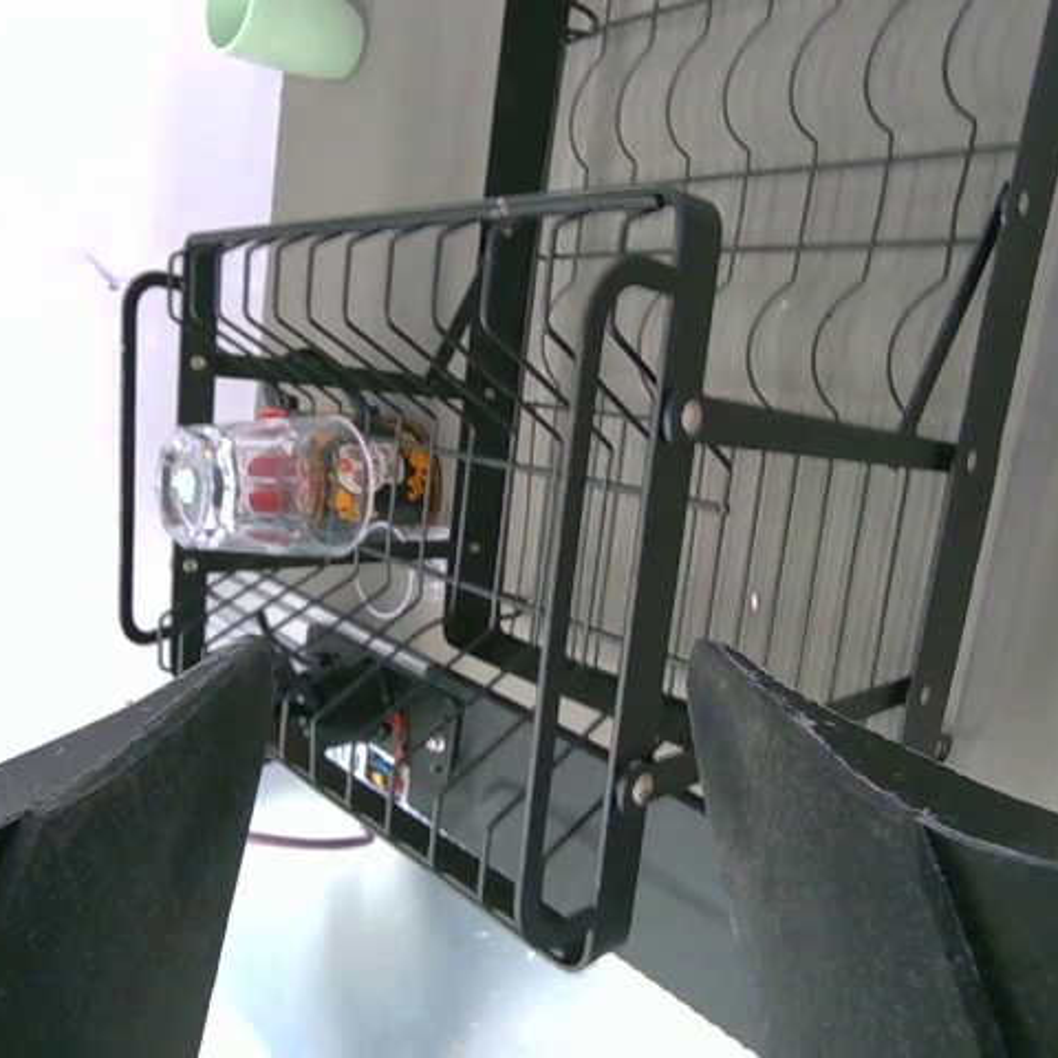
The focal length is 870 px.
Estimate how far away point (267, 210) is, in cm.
79.9
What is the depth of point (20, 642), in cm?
81.4
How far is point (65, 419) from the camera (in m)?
0.79
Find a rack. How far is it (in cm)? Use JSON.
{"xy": [699, 369], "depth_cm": 21.4}
